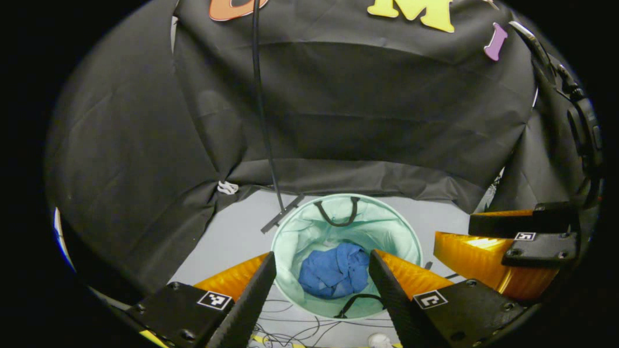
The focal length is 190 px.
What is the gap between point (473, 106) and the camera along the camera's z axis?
50.4cm

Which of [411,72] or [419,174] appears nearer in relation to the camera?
[411,72]

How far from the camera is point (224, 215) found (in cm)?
96.8

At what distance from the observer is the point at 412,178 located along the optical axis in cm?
83.9

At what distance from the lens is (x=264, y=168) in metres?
0.925

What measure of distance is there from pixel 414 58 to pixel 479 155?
0.656 meters

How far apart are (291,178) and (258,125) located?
0.338 meters

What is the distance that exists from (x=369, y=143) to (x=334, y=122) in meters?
0.181

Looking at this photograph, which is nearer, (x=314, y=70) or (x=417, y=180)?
(x=314, y=70)

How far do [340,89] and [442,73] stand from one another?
0.383m

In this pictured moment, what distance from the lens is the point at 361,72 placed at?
0.507m

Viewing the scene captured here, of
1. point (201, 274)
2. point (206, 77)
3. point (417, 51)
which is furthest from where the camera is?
point (201, 274)

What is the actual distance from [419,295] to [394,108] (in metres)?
0.674

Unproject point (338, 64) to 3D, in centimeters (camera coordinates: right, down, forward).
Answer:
(8.6, -40.3, 50.3)

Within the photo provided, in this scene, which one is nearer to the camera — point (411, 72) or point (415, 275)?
point (415, 275)

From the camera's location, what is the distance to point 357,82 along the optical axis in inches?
21.13

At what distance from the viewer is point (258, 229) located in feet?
2.907

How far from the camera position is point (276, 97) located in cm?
62.5

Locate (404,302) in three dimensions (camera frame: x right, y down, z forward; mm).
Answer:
(51, 82, 69)

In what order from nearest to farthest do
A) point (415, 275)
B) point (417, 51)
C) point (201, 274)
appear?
point (415, 275) < point (417, 51) < point (201, 274)

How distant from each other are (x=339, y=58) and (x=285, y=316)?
1.083 metres

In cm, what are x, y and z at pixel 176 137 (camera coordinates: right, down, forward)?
(-55.5, -17.2, 62.1)

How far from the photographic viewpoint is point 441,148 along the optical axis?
0.705m
